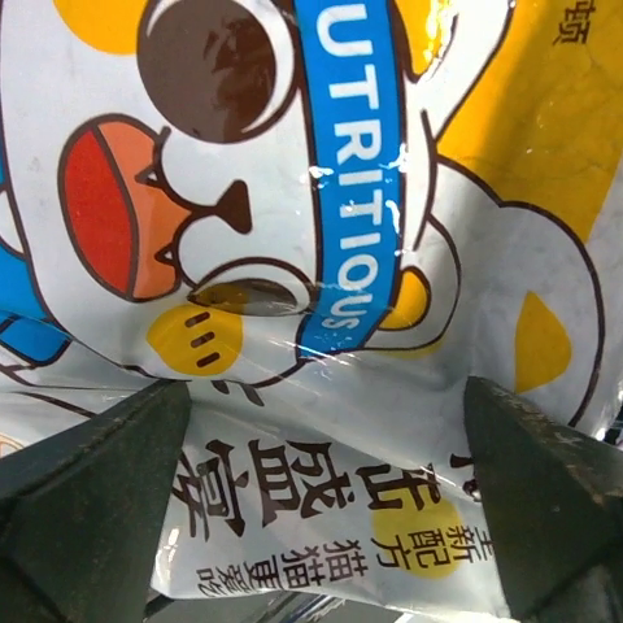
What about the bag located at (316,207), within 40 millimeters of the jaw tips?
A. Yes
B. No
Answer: B
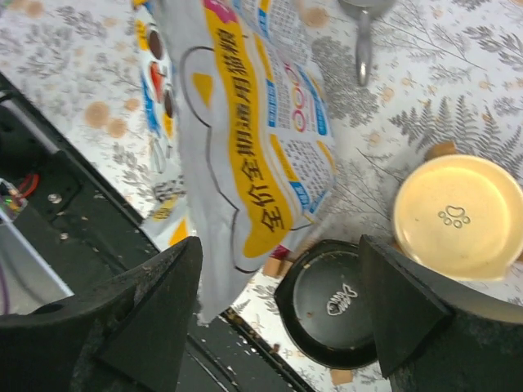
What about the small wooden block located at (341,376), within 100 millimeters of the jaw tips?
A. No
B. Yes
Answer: A
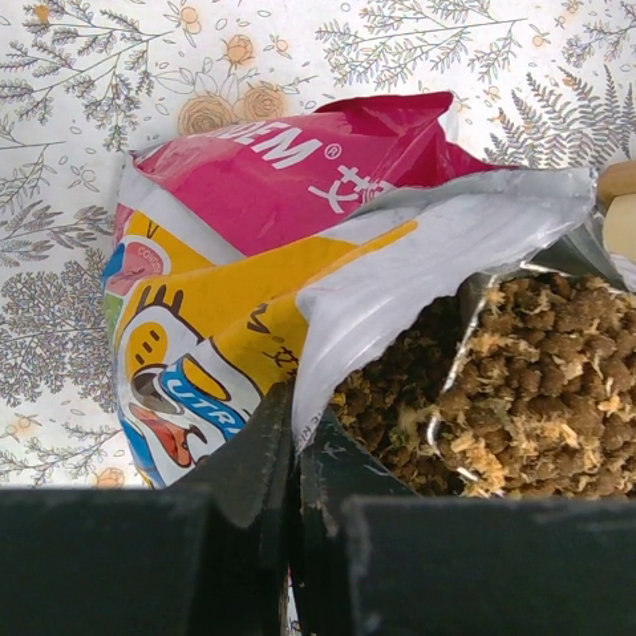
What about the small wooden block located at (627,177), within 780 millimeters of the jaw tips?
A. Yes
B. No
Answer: A
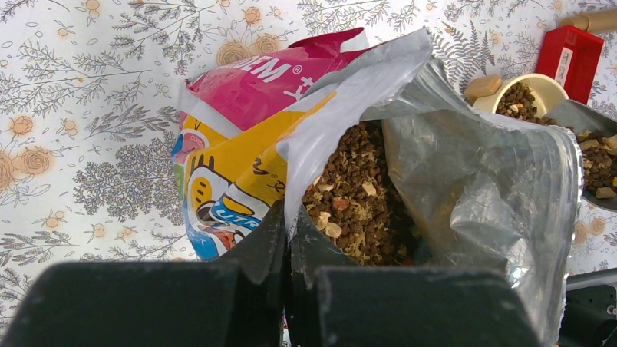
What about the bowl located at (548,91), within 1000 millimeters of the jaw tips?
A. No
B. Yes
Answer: B
